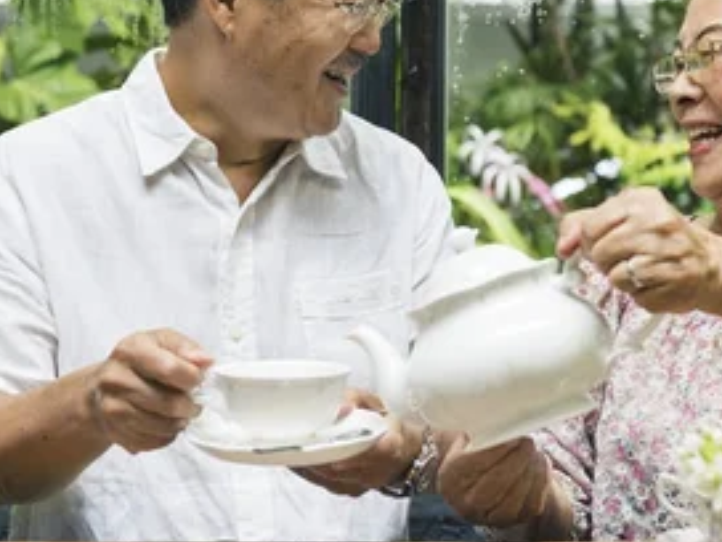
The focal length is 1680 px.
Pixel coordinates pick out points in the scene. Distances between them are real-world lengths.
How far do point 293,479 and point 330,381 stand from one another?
0.64 metres

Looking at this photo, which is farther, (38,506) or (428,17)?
(428,17)

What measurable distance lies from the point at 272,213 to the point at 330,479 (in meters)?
0.51

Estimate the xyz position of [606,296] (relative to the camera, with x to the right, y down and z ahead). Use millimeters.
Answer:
(323, 32, 2247)

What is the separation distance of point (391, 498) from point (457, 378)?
0.76m

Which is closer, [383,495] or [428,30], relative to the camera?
[383,495]

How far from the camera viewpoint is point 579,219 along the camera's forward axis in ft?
5.78

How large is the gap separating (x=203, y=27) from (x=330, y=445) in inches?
32.7

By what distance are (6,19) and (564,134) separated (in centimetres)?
99

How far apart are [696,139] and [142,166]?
2.44ft

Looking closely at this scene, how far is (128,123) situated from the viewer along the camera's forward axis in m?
2.32

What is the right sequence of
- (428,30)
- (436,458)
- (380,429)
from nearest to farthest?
(380,429) → (436,458) → (428,30)

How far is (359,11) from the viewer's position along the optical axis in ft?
7.40

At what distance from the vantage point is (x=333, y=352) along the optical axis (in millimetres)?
2324

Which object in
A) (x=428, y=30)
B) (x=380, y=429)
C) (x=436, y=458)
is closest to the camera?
(x=380, y=429)

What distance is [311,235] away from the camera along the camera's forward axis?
2342 mm

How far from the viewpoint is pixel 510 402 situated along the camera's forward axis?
1.61 m

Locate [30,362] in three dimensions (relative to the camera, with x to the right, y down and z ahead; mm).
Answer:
(-431, 120, 2175)

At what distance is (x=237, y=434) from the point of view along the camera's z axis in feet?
5.50

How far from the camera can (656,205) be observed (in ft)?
5.91

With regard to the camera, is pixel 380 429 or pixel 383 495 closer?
pixel 380 429

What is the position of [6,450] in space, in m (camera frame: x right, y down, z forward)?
(-0.43, 0.22, 2.04)

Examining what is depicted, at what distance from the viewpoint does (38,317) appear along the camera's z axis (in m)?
2.21
